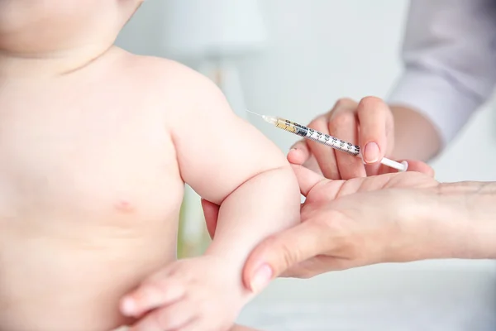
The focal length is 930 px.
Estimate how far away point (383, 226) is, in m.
0.522
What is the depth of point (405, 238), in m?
0.533
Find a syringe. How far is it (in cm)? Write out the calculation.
Location: (326, 139)
Opposite edges: (246, 109), (405, 169)
Span in the image = √((405 - 246)² + (169 - 109)²) = 170 px
Physical span ≈ 11.5 cm
Depth = focal length · physical span / span in the image = 930 · 11.5 / 170 = 62.9 cm
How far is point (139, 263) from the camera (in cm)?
48.3
